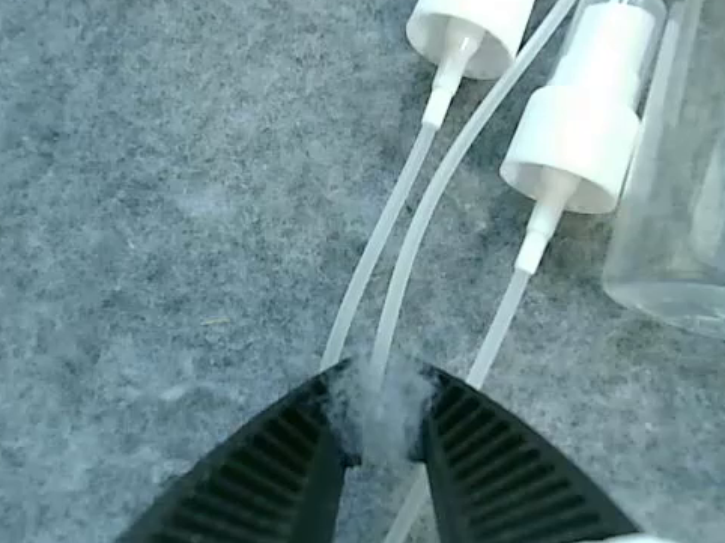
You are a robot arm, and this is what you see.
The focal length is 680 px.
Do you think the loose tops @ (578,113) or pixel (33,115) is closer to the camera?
The loose tops @ (578,113)

